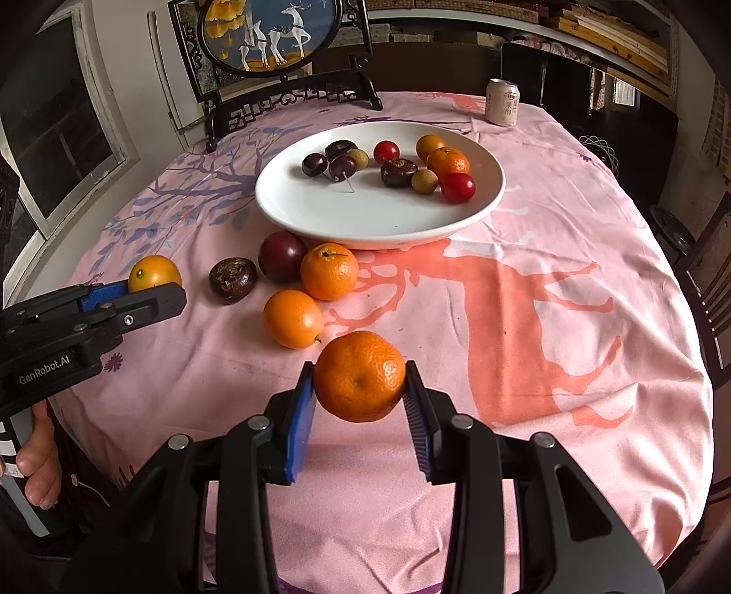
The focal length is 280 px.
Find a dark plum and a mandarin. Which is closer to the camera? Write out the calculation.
Dark plum: pixel (282, 249), depth ≈ 19.8 cm
Mandarin: pixel (359, 374), depth ≈ 10.1 cm
Comparison: 10.1 < 19.8
Answer: mandarin
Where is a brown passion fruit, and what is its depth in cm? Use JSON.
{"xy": [233, 280], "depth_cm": 20.1}
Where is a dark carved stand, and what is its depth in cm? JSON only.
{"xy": [292, 92], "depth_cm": 48.7}
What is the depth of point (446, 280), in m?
0.201
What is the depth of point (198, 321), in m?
0.203
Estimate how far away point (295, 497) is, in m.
0.115
